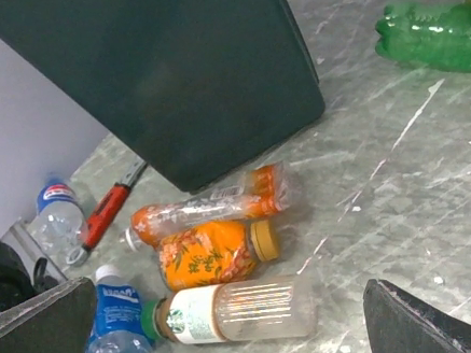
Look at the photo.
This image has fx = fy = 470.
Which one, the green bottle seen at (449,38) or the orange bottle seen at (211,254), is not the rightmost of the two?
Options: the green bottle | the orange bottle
the orange bottle

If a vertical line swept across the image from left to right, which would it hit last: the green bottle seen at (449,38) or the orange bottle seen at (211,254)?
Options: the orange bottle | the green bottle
the green bottle

